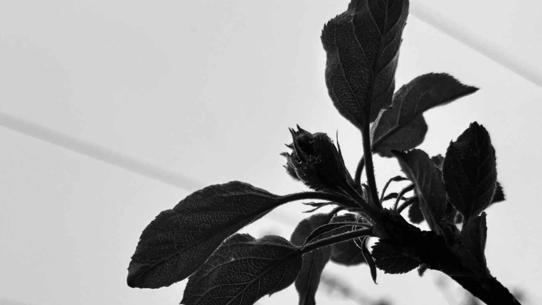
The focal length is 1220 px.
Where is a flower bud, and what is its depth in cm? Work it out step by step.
Pixel: (317, 163)
Opposite edges: (291, 138), (354, 193)
Span in pixels = sqrt((354 - 291)**2 + (193 - 138)**2) = 84 px
Real span ~ 2.1 cm
Depth = focal length * real span / span in pixels = 1220 * 2.1 / 84 = 30.5 cm
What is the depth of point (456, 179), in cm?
29.0
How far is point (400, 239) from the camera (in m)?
0.284
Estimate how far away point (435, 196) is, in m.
0.295
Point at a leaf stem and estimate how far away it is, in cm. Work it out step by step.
Pixel: (317, 198)
Opposite edges: (280, 197), (357, 205)
Span in pixels = sqrt((357 - 280)**2 + (205 - 197)**2) = 77 px
Real span ~ 1.9 cm
Depth = focal length * real span / span in pixels = 1220 * 1.9 / 77 = 30.1 cm
